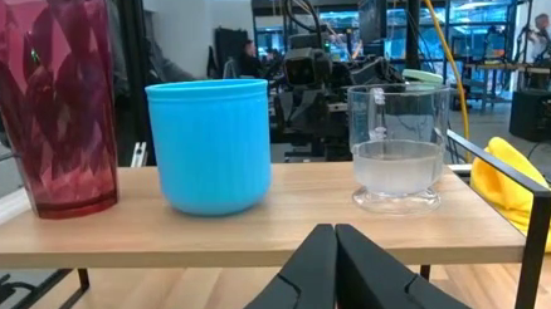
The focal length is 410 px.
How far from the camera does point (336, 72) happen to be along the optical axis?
625 mm

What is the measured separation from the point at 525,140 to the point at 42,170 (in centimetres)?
453.0

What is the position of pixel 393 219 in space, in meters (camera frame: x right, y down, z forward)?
(0.077, 0.042, 0.261)

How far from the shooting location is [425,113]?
267 millimetres

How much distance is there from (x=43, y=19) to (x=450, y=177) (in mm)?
317

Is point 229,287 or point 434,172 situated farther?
point 229,287

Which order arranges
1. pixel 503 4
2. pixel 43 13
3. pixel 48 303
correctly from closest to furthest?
pixel 43 13 < pixel 48 303 < pixel 503 4

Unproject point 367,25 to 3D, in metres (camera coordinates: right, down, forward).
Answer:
(0.284, -0.393, 1.245)

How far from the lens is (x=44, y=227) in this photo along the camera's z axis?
284 mm

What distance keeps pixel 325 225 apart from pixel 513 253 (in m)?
0.169

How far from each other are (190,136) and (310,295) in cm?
20.4

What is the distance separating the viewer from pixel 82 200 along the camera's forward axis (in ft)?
0.987

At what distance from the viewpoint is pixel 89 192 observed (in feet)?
0.997

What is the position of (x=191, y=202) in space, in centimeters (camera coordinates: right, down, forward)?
(-5.4, 3.2, 27.1)

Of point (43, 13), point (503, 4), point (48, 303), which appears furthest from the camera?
point (503, 4)

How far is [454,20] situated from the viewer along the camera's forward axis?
4.348 m

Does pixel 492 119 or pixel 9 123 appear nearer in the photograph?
pixel 9 123

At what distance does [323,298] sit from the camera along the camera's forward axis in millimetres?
65

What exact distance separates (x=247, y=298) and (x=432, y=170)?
0.258 m

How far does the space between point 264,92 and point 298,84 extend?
316 millimetres

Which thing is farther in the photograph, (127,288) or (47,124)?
(127,288)

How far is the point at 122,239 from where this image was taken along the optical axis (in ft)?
0.838

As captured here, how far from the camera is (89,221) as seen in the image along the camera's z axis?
0.290 m
